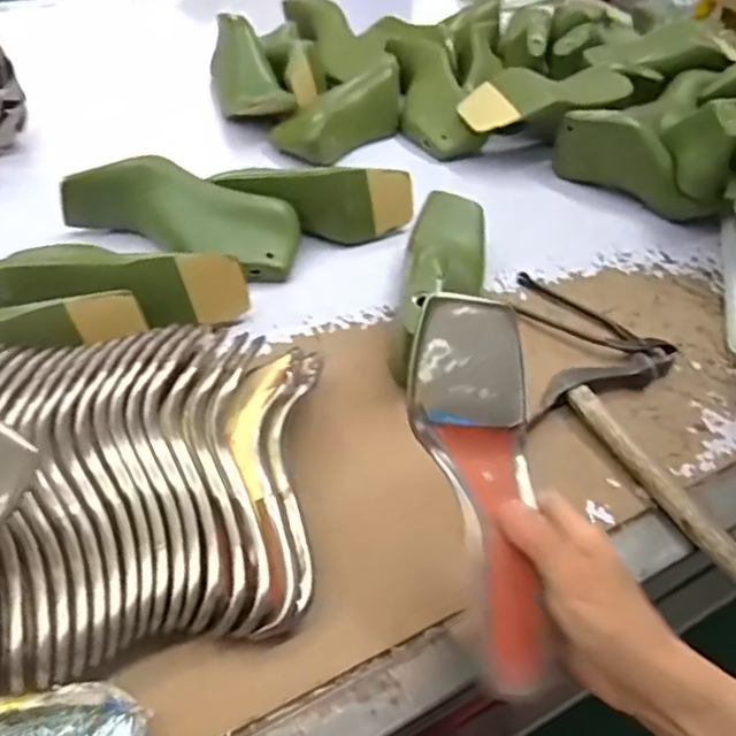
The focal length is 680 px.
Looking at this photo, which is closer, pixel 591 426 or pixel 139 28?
pixel 591 426

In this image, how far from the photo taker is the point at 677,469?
548 millimetres

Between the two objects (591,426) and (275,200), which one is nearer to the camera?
(591,426)

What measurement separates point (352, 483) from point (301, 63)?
0.579 m

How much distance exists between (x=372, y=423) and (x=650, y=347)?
27.0cm

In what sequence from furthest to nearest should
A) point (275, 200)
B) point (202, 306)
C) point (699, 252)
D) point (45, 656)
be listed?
point (699, 252) → point (275, 200) → point (202, 306) → point (45, 656)

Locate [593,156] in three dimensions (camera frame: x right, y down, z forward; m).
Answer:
(0.275, -0.257, 0.827)

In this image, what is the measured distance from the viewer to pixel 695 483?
0.535 m

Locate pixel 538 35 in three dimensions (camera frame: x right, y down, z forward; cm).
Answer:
(25.0, -48.7, 99.2)

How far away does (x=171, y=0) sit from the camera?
125.7 centimetres

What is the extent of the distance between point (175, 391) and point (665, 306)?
1.649ft

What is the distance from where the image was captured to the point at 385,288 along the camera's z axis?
677mm

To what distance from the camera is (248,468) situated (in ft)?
1.527

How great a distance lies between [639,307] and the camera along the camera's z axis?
698 millimetres

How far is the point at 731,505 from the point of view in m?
0.527

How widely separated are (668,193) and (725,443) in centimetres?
33.2

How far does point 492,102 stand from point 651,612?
660 mm

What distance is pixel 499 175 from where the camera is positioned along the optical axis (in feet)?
2.890

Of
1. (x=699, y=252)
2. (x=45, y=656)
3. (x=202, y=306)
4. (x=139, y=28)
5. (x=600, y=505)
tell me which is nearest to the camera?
(x=45, y=656)

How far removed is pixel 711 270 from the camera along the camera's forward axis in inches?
29.41

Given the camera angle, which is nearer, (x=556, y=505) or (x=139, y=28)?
(x=556, y=505)

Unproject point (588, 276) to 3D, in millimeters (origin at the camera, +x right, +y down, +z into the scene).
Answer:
(237, -99, 731)

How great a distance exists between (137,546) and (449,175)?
63.4 cm
